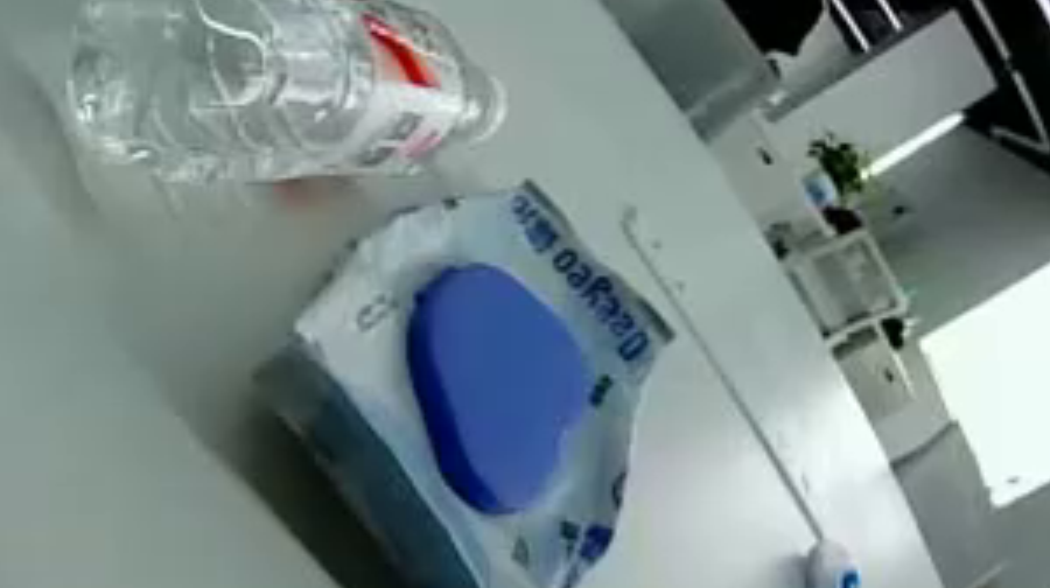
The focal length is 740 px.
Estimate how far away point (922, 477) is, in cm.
130.3
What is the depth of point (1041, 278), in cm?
344.4
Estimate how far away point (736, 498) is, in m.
0.400
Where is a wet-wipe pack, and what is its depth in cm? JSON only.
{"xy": [365, 411], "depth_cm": 15.5}
